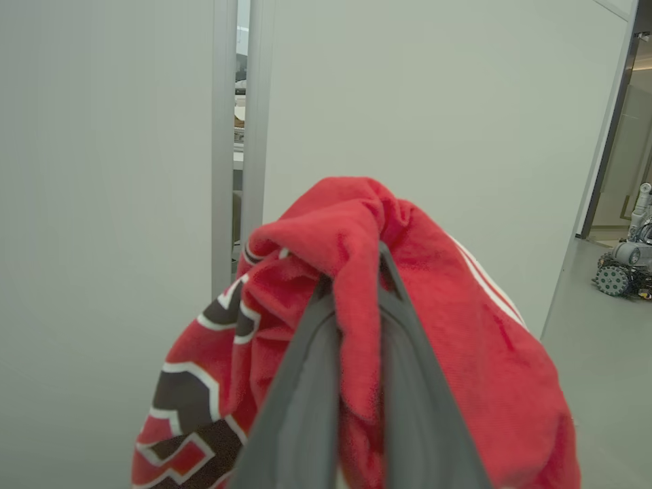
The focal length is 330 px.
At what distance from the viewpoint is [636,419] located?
3.792 ft

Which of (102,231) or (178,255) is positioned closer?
(102,231)

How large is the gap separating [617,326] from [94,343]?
2504 mm

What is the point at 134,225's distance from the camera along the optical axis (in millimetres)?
526

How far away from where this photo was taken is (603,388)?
131.9cm

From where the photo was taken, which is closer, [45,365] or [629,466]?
[45,365]

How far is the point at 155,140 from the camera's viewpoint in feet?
1.647

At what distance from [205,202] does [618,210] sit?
5.056 meters

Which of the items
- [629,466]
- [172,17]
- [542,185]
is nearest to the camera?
[172,17]

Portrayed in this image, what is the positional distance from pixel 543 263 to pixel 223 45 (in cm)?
99.8

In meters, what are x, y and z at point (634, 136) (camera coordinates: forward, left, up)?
(3.597, -3.663, 1.288)

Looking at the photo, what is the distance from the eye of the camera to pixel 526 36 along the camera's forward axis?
692 millimetres

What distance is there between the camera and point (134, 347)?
1.907 ft

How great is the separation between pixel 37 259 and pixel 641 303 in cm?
321.8

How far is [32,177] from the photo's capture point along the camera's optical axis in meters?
0.460

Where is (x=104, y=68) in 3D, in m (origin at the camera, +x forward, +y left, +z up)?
(0.452, 0.302, 0.240)

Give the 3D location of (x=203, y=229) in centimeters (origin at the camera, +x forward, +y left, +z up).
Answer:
(56.7, 20.4, 2.5)

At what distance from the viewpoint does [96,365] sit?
1.862ft

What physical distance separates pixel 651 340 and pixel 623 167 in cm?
306.6

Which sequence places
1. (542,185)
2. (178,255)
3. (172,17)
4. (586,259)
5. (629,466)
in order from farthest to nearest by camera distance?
(586,259) → (629,466) → (542,185) → (178,255) → (172,17)

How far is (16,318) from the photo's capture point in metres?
0.503

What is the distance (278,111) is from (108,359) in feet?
1.651

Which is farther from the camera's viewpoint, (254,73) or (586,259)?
(586,259)
